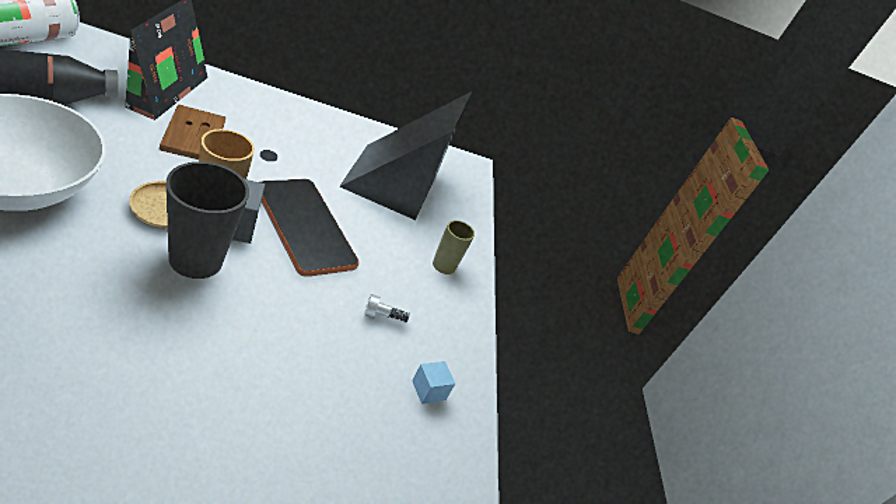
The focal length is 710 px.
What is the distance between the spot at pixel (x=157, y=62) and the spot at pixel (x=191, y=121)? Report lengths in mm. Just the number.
74
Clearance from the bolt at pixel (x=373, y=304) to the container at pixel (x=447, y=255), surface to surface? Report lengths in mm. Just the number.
94
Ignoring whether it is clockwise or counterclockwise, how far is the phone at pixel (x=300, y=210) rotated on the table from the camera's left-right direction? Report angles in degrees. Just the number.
60
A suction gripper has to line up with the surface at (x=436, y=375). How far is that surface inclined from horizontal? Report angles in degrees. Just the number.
1
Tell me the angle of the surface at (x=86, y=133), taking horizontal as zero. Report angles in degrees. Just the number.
66
